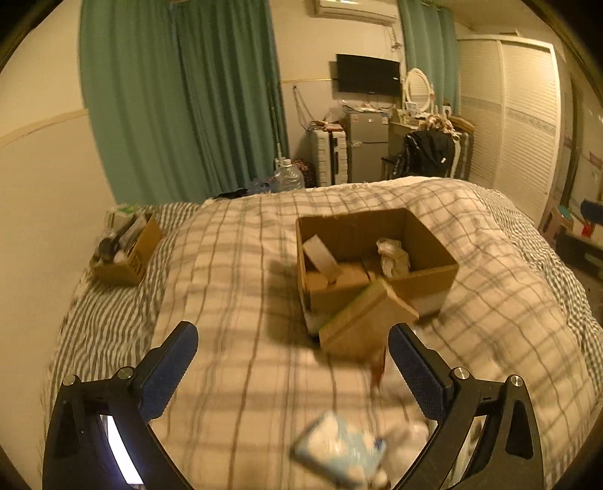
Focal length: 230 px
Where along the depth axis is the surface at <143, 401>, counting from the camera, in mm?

Roughly 53 mm.

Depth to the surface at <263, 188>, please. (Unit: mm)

Roughly 2032 mm.

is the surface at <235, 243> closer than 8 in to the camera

No.

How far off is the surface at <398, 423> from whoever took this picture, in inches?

Roughly 7.4 in.

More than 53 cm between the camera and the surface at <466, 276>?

No.

